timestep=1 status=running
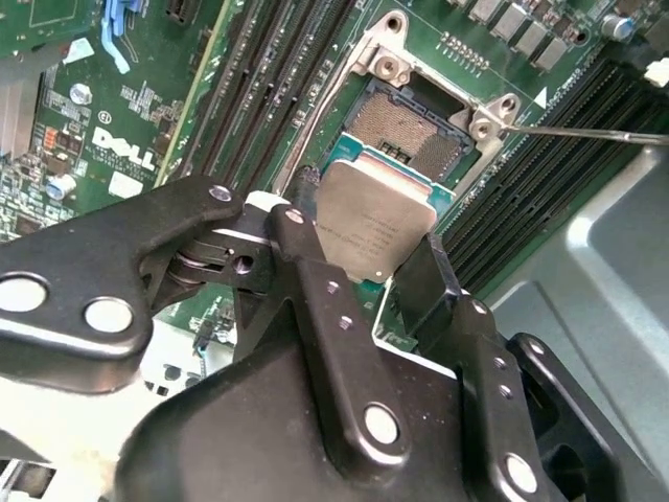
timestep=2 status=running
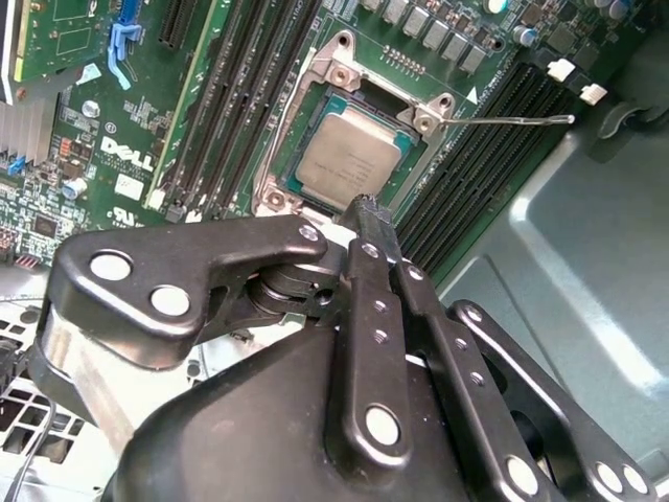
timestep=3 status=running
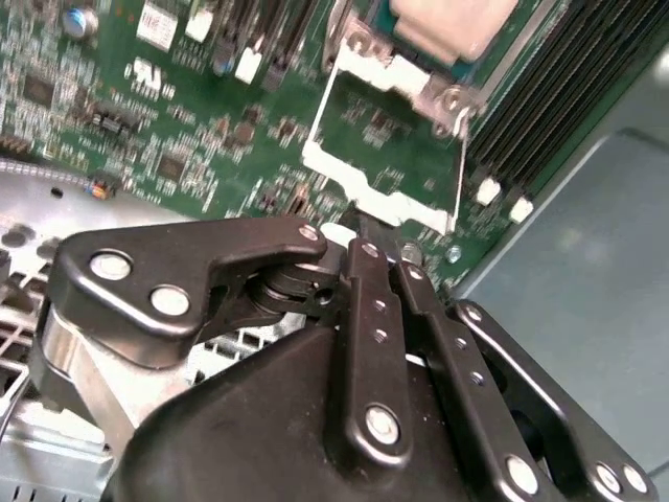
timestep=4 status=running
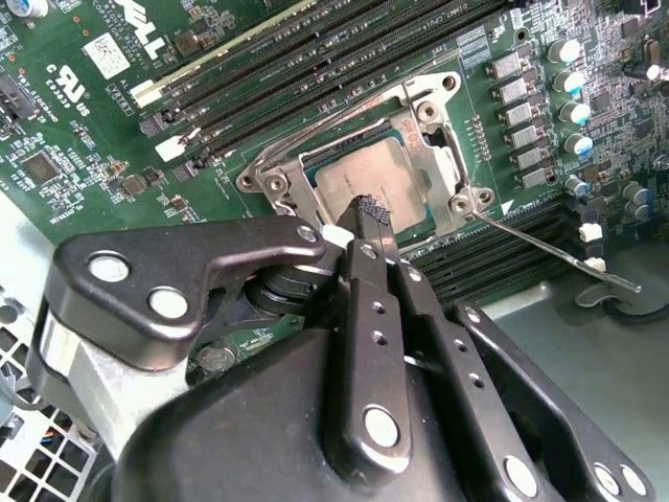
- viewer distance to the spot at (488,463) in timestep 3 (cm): 7
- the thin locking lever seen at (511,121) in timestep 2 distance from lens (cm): 20
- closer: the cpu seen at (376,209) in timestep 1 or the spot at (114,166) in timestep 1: cpu seen at (376,209) in timestep 1
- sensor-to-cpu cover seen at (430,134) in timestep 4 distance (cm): 18
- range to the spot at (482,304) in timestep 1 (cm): 12
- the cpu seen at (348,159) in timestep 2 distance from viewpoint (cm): 20
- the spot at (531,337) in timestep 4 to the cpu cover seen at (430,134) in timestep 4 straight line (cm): 11
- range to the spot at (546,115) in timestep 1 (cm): 17
